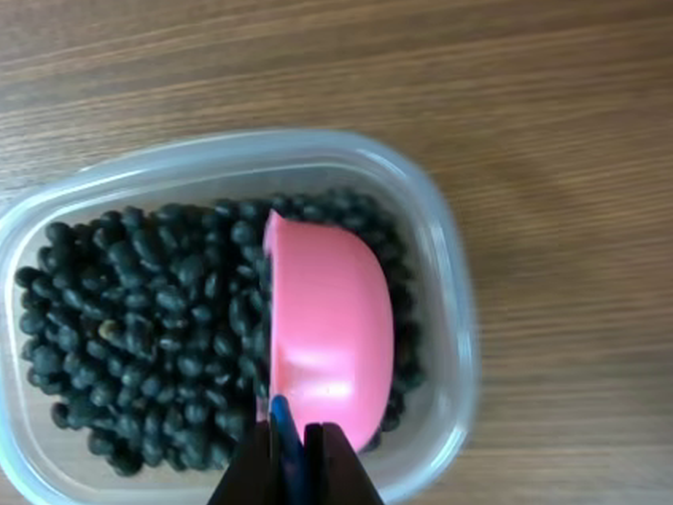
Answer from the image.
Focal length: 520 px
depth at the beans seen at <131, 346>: 6.6 in.
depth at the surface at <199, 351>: 6.8 in.
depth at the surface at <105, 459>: 6.9 in.
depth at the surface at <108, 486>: 6.6 in.
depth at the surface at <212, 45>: 9.1 in.
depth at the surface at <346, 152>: 6.1 in.
